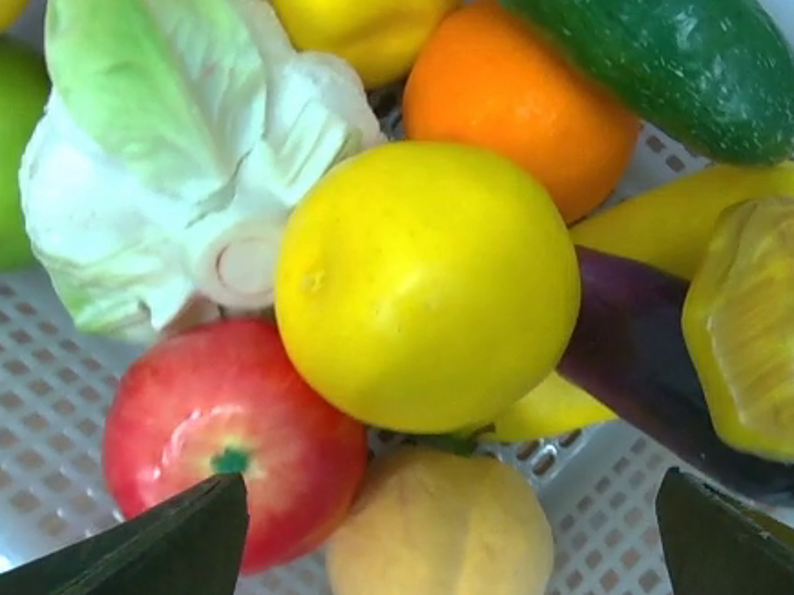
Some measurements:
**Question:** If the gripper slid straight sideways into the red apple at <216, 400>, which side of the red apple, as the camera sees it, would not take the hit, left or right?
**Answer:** left

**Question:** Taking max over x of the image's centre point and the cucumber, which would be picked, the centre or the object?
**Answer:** the object

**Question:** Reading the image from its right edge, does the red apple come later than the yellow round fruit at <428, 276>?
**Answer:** yes

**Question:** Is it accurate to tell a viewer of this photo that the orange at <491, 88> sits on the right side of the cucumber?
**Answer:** no

